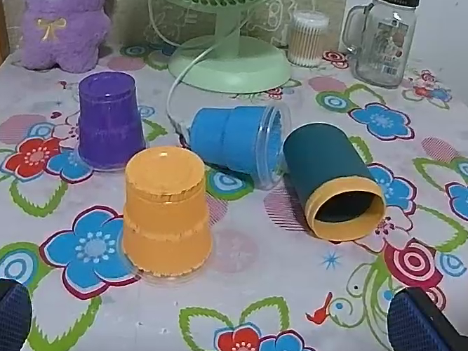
Prompt: Making a two-panel strip of the purple plush toy and the orange cup arranged as they are in the photo, which panel goes on the left, the orange cup or the purple plush toy?
Response: the purple plush toy

Prompt: A person stands across from the camera looking straight at it. To that person, is the purple plush toy on the left or right side of the orange cup?
Response: right

Prompt: If the purple plush toy and the orange cup were each packed in a box cut exactly to size, which box would the purple plush toy go into, the bigger box or the smaller box?
Response: the bigger box

Prompt: If the camera fired its flash, would the purple plush toy catch less of that light than the orange cup?
Response: yes

Prompt: Pulled directly away from the camera, would the purple plush toy lead the way ahead of the orange cup?
Response: yes

Prompt: Is the orange cup more likely than the purple plush toy to fit entirely within the robot hand?
Response: yes

